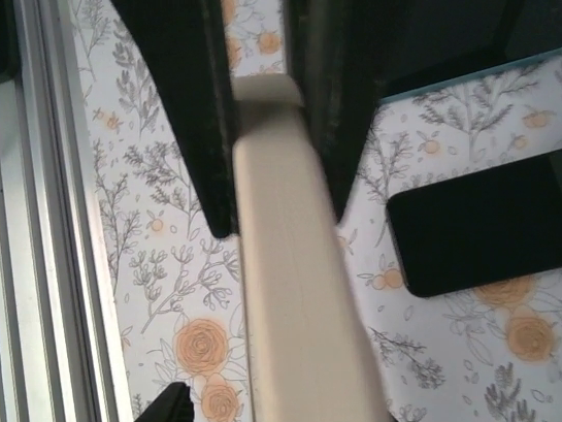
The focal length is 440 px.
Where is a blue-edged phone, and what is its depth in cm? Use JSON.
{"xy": [466, 38], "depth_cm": 30.0}
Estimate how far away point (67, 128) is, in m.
0.363
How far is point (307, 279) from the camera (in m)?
0.048
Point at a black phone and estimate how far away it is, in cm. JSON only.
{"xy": [549, 212], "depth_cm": 27.2}
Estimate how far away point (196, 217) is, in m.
0.328
